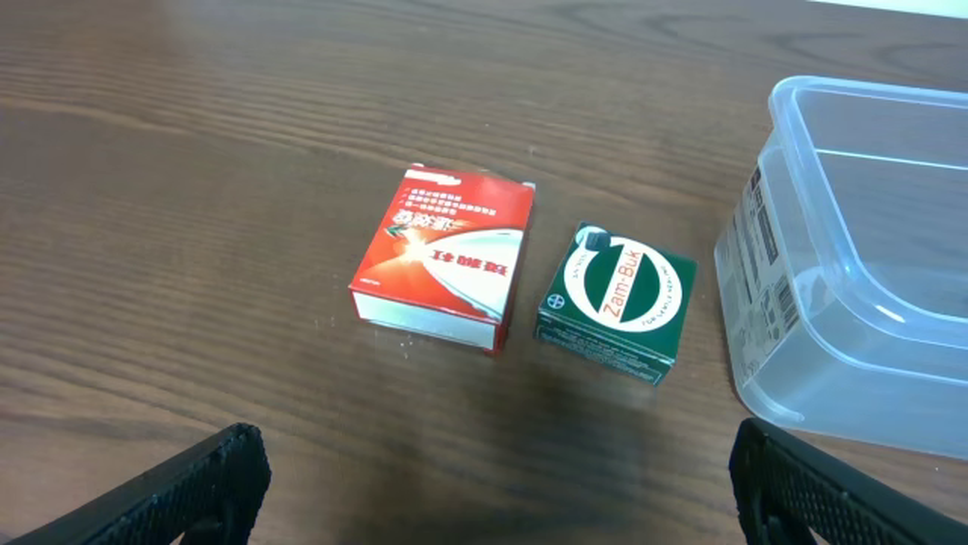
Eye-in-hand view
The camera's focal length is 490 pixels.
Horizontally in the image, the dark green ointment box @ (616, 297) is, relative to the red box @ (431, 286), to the right.
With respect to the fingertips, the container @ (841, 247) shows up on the right side of the frame.
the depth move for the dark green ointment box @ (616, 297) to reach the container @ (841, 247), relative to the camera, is closer
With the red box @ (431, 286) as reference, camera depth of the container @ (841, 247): closer.
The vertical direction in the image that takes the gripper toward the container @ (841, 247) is up.
